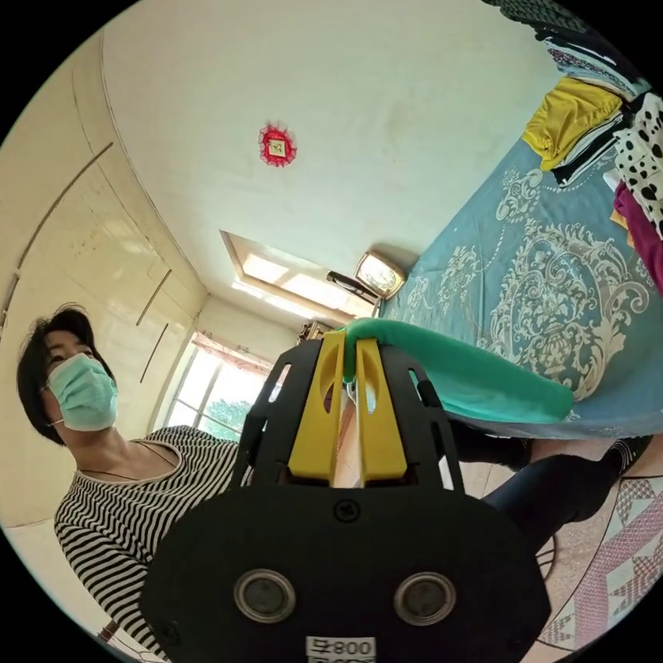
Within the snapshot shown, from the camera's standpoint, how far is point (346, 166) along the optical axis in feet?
3.830

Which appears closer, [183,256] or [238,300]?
[183,256]

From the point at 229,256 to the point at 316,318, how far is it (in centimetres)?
164.5

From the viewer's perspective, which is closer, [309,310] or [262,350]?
[309,310]

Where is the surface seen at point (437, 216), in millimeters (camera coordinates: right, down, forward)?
(660, -743, 1212)

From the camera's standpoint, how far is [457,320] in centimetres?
78.1

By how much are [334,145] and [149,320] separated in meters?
3.727

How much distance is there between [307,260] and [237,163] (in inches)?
47.18

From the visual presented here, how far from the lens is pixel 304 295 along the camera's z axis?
3292 mm

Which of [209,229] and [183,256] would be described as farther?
[183,256]

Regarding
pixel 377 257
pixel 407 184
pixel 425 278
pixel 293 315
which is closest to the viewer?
pixel 407 184

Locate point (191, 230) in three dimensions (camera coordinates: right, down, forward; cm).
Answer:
(-190.1, -135.6, 250.1)

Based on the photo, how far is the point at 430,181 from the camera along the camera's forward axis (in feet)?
3.368

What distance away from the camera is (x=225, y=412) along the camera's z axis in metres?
4.137

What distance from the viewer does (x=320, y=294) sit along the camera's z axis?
3092 mm

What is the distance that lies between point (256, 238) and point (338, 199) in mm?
1167

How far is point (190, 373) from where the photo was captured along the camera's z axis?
4307 mm

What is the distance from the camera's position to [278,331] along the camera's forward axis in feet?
14.234

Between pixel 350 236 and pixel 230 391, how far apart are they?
3.932m

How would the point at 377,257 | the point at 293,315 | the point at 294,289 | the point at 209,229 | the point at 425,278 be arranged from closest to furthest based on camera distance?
the point at 425,278
the point at 377,257
the point at 209,229
the point at 294,289
the point at 293,315

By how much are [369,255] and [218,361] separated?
4056 millimetres

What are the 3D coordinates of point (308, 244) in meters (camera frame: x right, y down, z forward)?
(-0.230, -0.825, 2.034)

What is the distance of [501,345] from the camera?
19.21 inches
